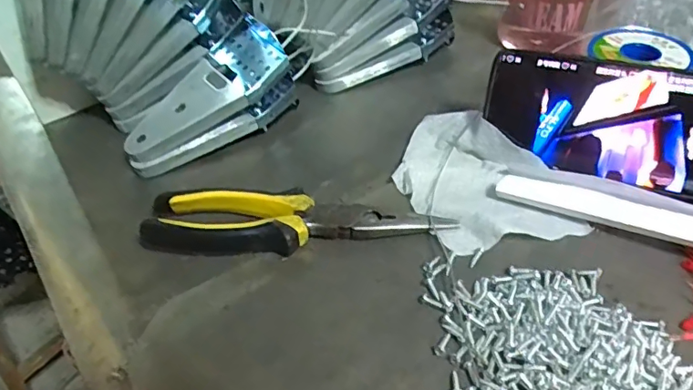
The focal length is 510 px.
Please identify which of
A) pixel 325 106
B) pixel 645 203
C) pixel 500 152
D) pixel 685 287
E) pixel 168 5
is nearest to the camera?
pixel 685 287

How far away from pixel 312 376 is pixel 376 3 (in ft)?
1.017

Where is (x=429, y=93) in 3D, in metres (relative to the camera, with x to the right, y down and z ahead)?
(0.073, -0.089, 0.449)

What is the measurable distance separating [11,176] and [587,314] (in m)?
0.407

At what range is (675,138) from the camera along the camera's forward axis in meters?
0.320

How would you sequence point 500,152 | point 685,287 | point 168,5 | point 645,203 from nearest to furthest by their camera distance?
point 685,287 → point 645,203 → point 500,152 → point 168,5

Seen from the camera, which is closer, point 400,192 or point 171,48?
point 400,192

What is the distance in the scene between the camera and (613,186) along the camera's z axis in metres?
0.319

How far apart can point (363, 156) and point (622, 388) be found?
0.223 m

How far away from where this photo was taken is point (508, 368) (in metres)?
0.252

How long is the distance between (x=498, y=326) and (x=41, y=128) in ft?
1.317

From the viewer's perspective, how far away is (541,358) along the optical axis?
0.824ft

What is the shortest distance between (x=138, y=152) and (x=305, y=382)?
0.715 feet

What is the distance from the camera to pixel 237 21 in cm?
44.2

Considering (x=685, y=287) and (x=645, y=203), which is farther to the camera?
(x=645, y=203)

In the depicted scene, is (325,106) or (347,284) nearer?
(347,284)

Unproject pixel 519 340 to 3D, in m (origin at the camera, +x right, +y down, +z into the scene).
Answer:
(0.087, 0.073, 0.259)

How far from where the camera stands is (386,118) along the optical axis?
1.384 feet

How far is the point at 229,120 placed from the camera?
0.388 m

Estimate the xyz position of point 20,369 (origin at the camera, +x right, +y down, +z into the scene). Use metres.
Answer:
(-0.583, 0.312, 0.918)

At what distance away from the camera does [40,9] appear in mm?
371

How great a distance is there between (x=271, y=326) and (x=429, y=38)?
1.012 feet

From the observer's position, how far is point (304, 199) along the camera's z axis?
12.98 inches
